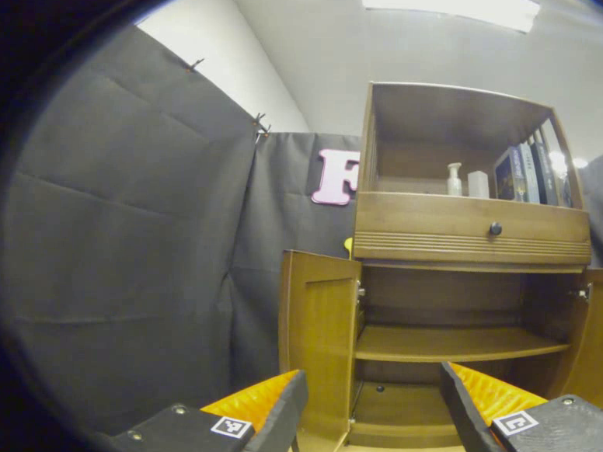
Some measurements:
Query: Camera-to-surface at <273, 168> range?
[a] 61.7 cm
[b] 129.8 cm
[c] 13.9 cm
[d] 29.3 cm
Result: b
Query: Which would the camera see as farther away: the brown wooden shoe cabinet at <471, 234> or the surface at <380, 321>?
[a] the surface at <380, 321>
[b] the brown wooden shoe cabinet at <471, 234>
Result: a
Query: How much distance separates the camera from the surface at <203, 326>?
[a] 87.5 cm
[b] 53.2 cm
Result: a
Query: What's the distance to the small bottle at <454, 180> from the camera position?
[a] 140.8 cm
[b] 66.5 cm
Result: b
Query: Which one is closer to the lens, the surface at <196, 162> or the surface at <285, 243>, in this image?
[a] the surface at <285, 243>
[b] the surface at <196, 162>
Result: b
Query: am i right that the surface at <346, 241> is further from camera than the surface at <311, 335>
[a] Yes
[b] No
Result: a
